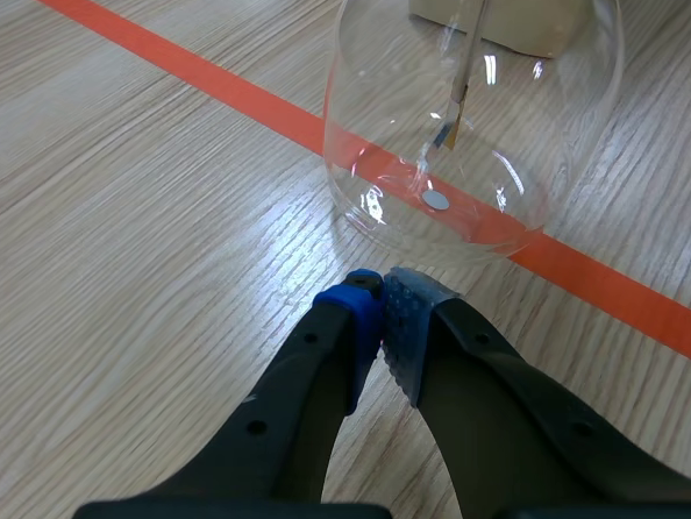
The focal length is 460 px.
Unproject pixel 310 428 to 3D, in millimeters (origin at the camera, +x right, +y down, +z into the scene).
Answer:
(-7, 33, 87)

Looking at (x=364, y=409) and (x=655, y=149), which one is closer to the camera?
(x=364, y=409)

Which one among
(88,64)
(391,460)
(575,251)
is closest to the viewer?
(391,460)

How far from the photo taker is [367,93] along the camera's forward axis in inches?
9.17

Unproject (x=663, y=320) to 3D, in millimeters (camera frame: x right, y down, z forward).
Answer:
(116, 22, 165)

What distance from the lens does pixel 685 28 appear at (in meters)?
0.269

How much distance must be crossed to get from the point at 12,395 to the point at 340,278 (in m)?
0.118

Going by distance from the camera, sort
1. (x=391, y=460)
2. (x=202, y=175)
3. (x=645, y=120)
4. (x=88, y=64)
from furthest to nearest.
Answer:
1. (x=88, y=64)
2. (x=645, y=120)
3. (x=202, y=175)
4. (x=391, y=460)

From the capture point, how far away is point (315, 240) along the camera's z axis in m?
0.184

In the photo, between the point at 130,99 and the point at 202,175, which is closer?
the point at 202,175

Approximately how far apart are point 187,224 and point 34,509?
0.355ft

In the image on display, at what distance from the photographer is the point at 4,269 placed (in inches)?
6.98

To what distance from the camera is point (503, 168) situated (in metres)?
0.205

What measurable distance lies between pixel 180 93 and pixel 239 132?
1.73 inches

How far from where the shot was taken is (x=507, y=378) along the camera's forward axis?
9.1 cm

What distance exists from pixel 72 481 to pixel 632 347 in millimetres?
189

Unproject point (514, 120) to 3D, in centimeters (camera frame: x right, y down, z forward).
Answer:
(8.2, -6.8, 22.3)

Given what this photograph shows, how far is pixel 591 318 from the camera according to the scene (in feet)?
0.542

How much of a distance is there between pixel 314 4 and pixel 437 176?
6.02 inches

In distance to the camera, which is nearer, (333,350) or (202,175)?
(333,350)

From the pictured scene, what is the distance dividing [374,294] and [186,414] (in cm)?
7.2

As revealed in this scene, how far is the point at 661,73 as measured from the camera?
246 mm

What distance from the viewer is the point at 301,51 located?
253mm
